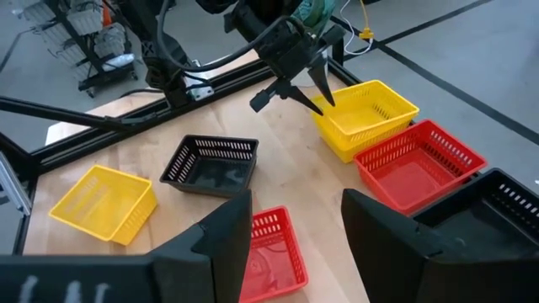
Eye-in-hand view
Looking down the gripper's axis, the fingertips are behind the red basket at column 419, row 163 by 12.7 inches.
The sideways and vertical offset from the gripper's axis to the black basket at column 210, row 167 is 5.0 inches to the left and 6.2 inches down.
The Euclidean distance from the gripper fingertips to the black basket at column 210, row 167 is 17.5 inches.
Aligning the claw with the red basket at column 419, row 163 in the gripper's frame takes 9.3 inches to the right and 4.7 inches down.
